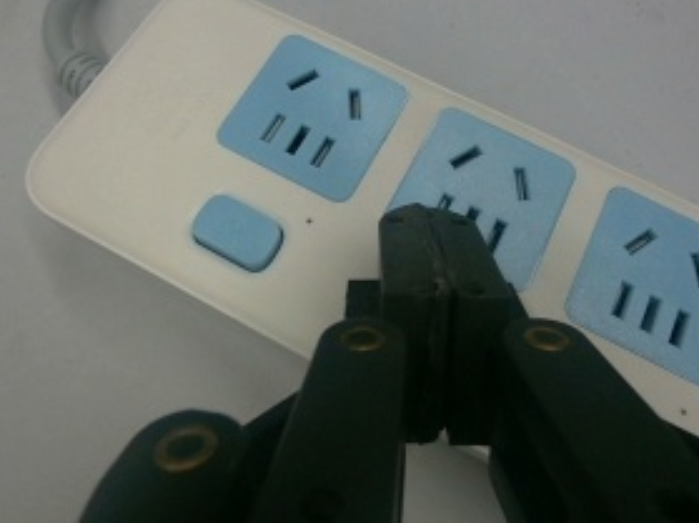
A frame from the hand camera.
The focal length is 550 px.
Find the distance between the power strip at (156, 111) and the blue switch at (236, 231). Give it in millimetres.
36 mm
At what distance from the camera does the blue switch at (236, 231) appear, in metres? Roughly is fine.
0.11 m
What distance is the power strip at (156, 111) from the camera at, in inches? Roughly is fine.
5 in
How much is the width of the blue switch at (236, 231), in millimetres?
12 mm
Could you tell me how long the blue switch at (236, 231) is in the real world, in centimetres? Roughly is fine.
2 cm
